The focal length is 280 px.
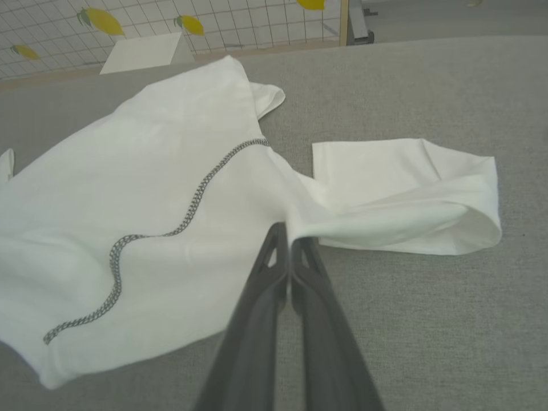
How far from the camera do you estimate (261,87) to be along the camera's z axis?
310 mm

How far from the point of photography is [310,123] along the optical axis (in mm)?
288

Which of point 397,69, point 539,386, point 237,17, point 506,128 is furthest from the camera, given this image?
point 237,17

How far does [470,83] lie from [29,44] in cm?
122.4

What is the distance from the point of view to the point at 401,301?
0.202m

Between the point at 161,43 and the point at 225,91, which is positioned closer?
the point at 225,91

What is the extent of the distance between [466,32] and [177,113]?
1.006 m

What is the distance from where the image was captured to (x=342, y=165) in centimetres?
25.4

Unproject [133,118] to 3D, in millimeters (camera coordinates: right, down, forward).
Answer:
(-141, -88, 284)

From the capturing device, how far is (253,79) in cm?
34.0

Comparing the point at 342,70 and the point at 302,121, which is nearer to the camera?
the point at 302,121

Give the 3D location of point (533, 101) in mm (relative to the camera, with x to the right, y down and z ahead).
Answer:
(259, -104, 268)

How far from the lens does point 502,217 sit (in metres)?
0.219

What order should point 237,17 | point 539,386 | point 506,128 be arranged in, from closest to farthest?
point 539,386, point 506,128, point 237,17

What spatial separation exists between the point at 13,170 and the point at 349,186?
1.252 feet

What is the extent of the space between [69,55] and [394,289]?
1.189 meters

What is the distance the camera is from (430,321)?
0.641ft

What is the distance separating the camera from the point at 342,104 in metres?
0.295

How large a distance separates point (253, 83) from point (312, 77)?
7.0 cm

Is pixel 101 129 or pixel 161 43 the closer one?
pixel 101 129

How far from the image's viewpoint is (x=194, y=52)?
2.898 ft

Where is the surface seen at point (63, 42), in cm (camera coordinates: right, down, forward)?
(-66.9, -51.9, 87.5)

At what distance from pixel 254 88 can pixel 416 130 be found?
173mm
